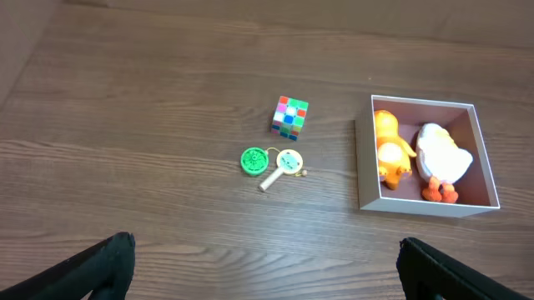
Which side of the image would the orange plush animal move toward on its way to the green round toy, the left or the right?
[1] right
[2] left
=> 2
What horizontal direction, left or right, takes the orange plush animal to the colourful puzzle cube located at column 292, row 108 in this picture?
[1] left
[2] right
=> 1
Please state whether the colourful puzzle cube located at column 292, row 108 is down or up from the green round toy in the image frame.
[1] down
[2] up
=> 2
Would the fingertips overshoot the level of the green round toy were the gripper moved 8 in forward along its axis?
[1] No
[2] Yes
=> 1
